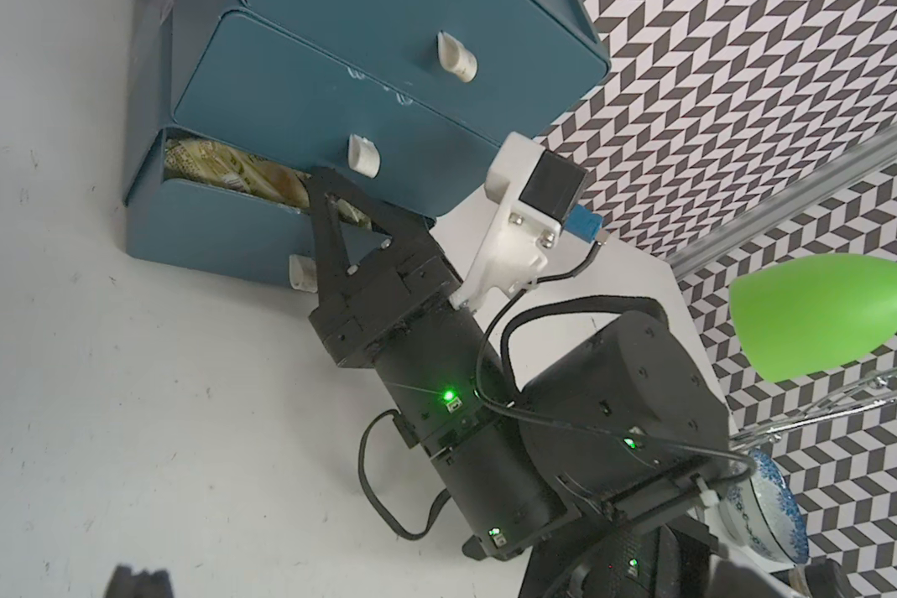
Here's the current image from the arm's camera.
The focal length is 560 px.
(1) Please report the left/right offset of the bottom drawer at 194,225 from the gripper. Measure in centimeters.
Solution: Around 11.9 centimeters to the left.
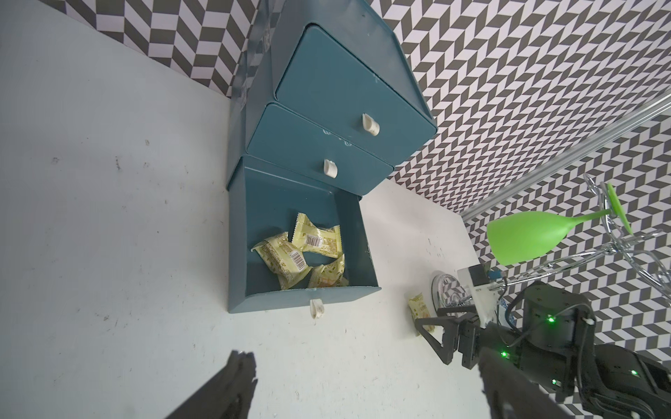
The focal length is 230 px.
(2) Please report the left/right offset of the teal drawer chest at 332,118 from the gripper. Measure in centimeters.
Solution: Around 2.1 centimeters to the left.
